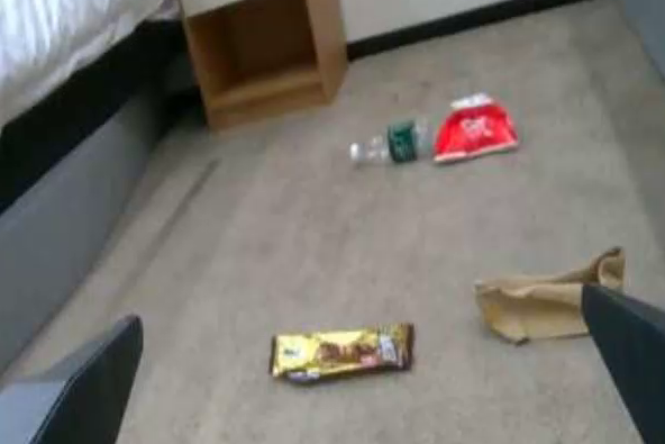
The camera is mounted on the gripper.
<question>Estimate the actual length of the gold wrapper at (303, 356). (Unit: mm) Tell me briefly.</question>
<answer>The estimate for the length of the gold wrapper at (303, 356) is 203 mm.</answer>
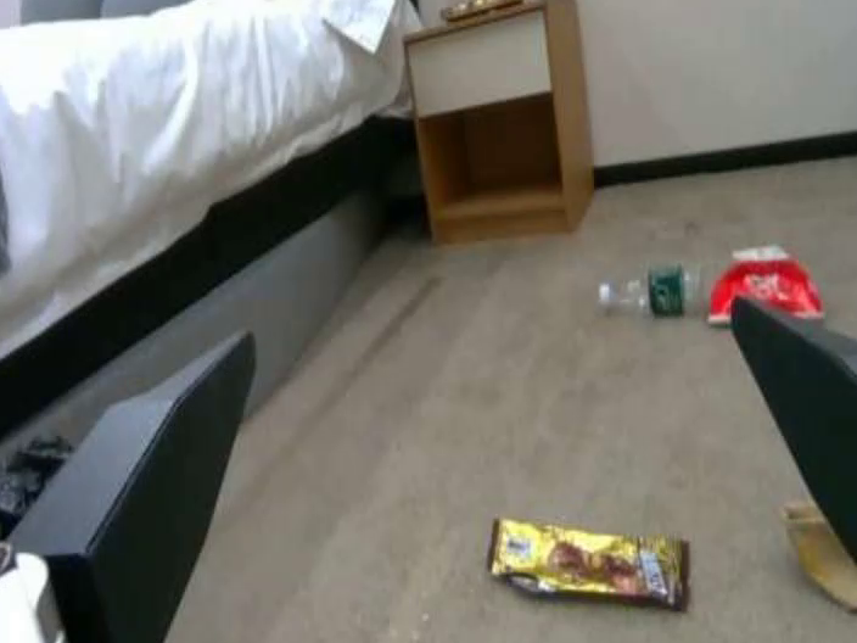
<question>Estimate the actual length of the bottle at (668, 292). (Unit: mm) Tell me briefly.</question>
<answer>The estimate for the length of the bottle at (668, 292) is 174 mm.</answer>
